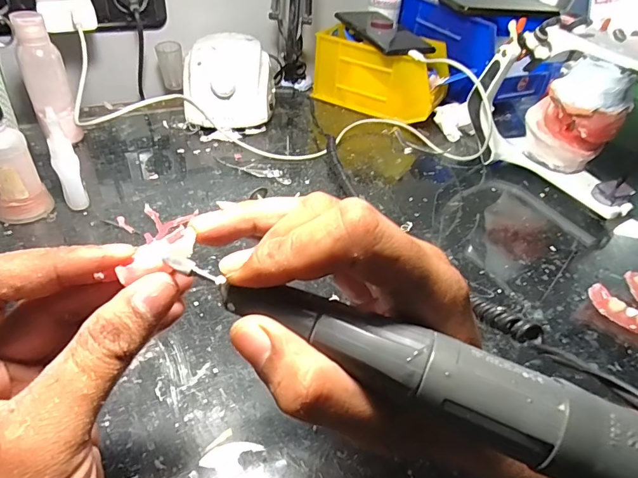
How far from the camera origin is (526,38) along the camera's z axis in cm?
42.1

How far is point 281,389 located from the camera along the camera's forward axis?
0.13 metres

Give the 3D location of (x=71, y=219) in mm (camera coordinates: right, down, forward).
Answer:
(-214, -17, 369)

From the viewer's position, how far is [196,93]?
0.48m

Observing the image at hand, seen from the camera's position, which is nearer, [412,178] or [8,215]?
[8,215]

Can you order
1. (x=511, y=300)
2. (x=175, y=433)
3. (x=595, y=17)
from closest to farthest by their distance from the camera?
(x=175, y=433) → (x=511, y=300) → (x=595, y=17)

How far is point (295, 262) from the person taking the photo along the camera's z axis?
133mm

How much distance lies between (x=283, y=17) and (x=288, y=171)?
0.23 m

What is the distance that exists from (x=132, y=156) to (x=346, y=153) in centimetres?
23.6

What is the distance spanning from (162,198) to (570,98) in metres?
0.41

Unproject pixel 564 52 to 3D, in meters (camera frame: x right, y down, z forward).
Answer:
(0.250, -0.190, 0.436)

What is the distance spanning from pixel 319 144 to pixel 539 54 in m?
0.24

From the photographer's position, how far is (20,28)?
38.1cm

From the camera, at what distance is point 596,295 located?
0.34 m

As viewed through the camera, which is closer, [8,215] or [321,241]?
[321,241]

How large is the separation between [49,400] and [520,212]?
1.658 ft

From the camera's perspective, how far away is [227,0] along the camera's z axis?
571mm

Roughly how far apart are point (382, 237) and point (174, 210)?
1.003 ft

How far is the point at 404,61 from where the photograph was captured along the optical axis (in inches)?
20.50

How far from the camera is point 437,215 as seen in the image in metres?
0.43

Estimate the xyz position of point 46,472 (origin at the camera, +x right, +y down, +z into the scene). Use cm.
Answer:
(-7.8, 6.7, 12.2)

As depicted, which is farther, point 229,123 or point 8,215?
point 229,123

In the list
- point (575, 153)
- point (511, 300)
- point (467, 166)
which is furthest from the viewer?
point (467, 166)
